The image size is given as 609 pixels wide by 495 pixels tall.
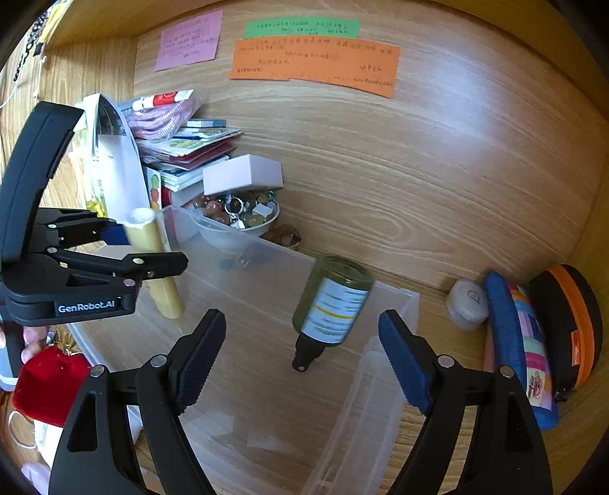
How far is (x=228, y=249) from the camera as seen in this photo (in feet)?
0.85

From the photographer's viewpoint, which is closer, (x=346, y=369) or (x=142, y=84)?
(x=346, y=369)

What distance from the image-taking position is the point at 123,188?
243 millimetres

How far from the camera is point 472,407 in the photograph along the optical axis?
0.15 meters

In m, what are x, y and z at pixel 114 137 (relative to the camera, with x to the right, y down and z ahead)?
(-0.237, -0.148, 0.201)

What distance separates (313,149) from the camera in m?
0.26

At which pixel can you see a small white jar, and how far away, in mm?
[466, 304], 227 mm

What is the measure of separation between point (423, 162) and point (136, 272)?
277 mm

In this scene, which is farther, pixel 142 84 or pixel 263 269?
pixel 142 84

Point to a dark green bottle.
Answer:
[331,308]

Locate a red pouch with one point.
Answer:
[50,380]

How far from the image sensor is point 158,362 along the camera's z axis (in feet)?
0.22

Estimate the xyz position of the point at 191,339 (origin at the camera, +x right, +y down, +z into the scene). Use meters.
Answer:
(-0.043, 0.033, 0.081)

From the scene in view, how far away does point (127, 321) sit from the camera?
0.603ft

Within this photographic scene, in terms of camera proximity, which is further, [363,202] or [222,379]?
[363,202]

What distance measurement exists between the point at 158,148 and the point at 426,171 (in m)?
0.29

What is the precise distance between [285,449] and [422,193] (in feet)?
0.92

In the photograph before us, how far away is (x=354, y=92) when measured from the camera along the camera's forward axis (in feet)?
0.68

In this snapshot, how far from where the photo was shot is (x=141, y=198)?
0.24 metres

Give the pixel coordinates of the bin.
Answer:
[392,304]

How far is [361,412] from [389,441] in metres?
0.09
